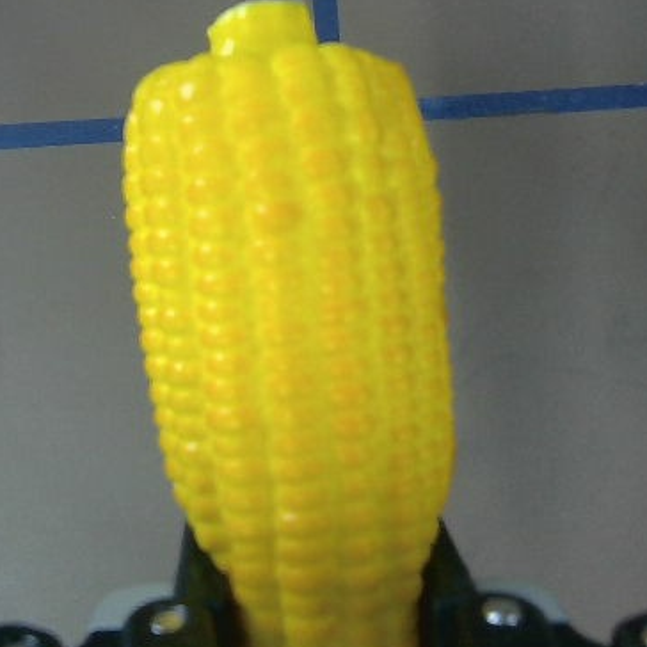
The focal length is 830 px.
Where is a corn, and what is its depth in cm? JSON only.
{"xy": [278, 166], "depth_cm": 11.7}
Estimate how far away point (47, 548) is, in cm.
32.5
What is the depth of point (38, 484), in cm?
32.6
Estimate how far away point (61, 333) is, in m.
0.329
